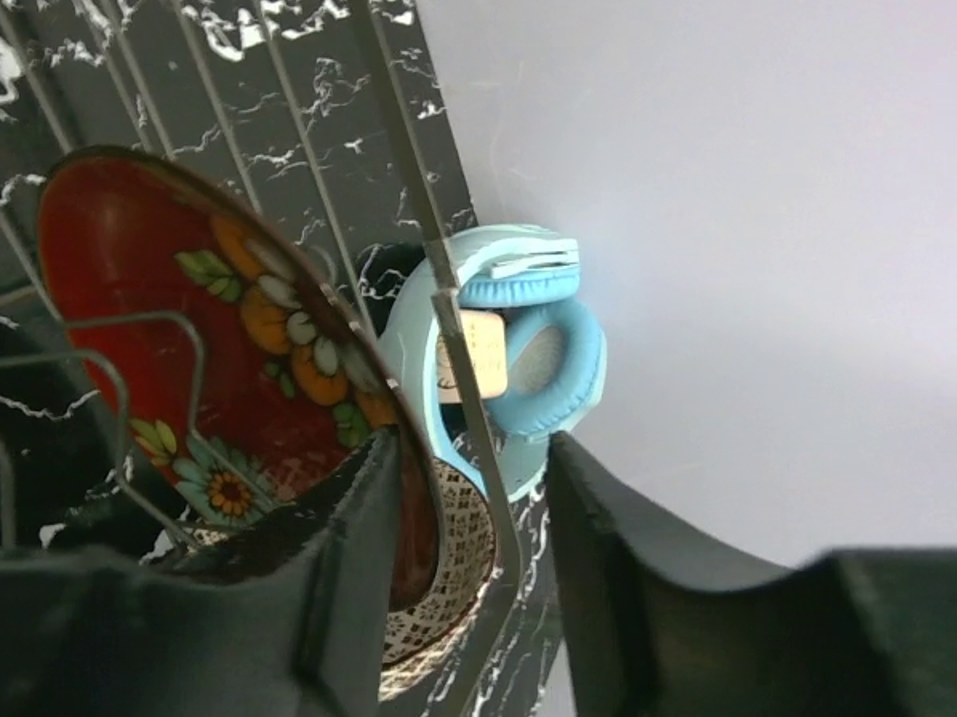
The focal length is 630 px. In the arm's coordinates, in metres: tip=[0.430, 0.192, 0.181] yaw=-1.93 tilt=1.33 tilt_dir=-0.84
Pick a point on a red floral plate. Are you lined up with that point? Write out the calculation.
Red floral plate: pixel (141, 237)
Where the gripper would land if lowered straight down: (67, 453)
Offset right in the picture ≈ -0.037 m (measured in the arm's xy plane; from this camera angle, the point appears right of the landing spot)
Offset up in the picture ≈ 0.055 m
Picture right, in the arm's axes = (cos(yaw), sin(yaw)) = (cos(-1.93), sin(-1.93)) = (-0.352, -0.936)
Picture up, in the arm's axes = (-sin(yaw), cos(yaw)) = (0.936, -0.352)
Move = offset right * picture right + offset up * picture up = -0.037 * (-0.352, -0.936) + 0.055 * (0.936, -0.352) = (0.065, 0.015) m
Goal = tip + move = (0.430, 0.192) + (0.065, 0.015) = (0.495, 0.207) m
Length of the move = sqrt(0.065^2 + 0.015^2) = 0.067 m
Lined up (within 0.02 m)? 0.067 >= 0.02, so no
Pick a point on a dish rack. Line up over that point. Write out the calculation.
Dish rack: pixel (124, 66)
Where the gripper would land if lowered straight down: (67, 453)
Offset right in the picture ≈ 0.004 m
Offset up in the picture ≈ 0.160 m
Picture right, in the arm's axes = (cos(yaw), sin(yaw)) = (cos(-1.93), sin(-1.93)) = (-0.352, -0.936)
Picture up, in the arm's axes = (-sin(yaw), cos(yaw)) = (0.936, -0.352)
Move = offset right * picture right + offset up * picture up = 0.004 * (-0.352, -0.936) + 0.160 * (0.936, -0.352) = (0.148, -0.060) m
Goal = tip + move = (0.430, 0.192) + (0.148, -0.060) = (0.578, 0.132) m
Length of the move = sqrt(0.148^2 + (-0.060)^2) = 0.160 m
Lined up before the move (within 0.02 m)? 0.160 >= 0.02, so no
